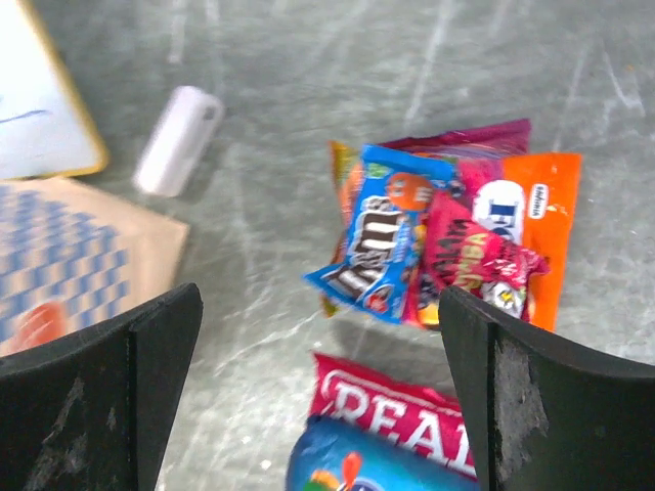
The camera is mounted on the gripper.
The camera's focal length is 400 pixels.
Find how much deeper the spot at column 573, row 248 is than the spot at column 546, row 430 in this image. 23.5 centimeters
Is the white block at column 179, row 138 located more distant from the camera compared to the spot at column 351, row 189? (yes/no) yes
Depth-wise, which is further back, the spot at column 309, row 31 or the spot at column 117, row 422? the spot at column 309, row 31
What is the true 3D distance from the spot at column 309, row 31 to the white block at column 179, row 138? 15.0 centimeters
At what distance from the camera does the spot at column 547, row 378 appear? 7.2 centimeters
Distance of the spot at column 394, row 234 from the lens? 25.2 centimeters
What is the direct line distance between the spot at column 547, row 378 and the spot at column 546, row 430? 1.0 centimeters
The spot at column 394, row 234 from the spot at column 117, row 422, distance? 18.8 centimeters
